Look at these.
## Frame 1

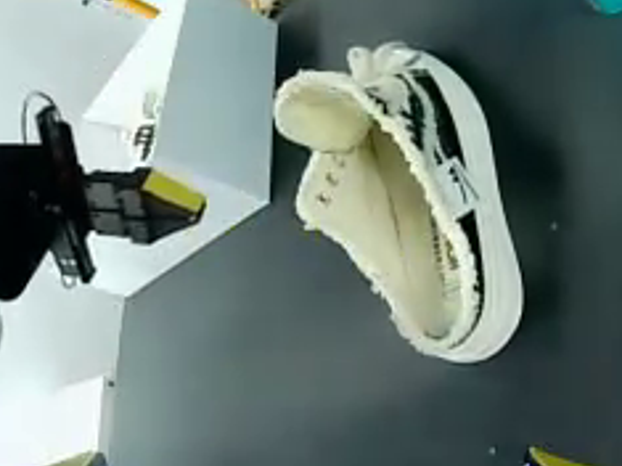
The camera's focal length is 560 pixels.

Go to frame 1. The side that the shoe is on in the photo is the right.
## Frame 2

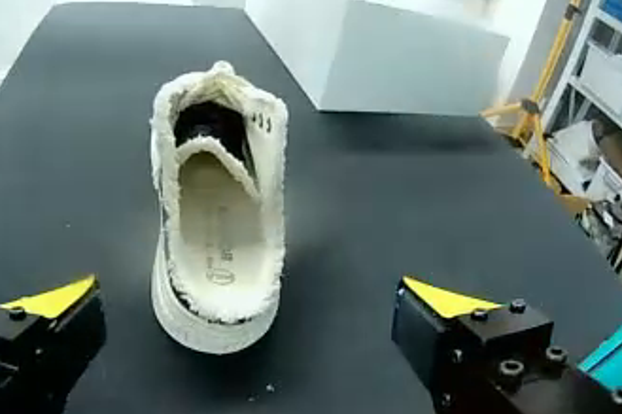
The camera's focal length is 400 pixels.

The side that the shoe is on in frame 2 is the left.
